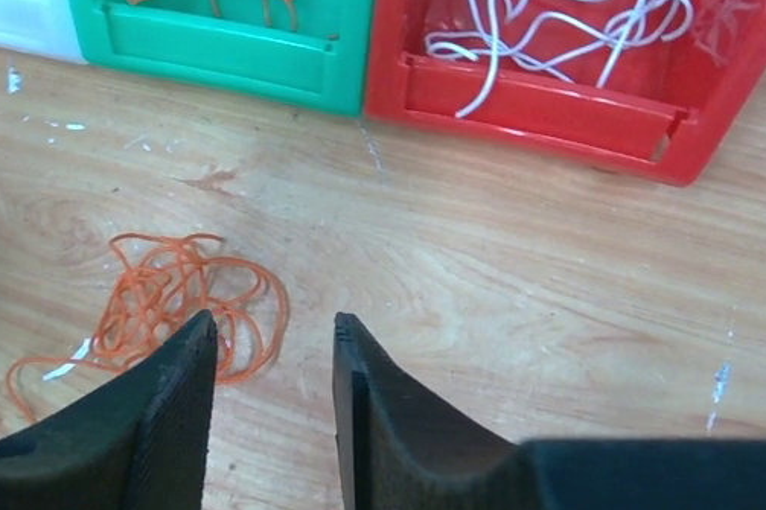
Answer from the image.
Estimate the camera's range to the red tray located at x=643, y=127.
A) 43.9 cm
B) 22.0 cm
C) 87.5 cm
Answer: B) 22.0 cm
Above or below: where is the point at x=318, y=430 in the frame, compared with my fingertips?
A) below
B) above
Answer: A) below
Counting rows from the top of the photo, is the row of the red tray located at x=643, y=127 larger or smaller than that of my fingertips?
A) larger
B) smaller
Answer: B) smaller
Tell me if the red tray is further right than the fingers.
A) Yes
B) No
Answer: A) Yes
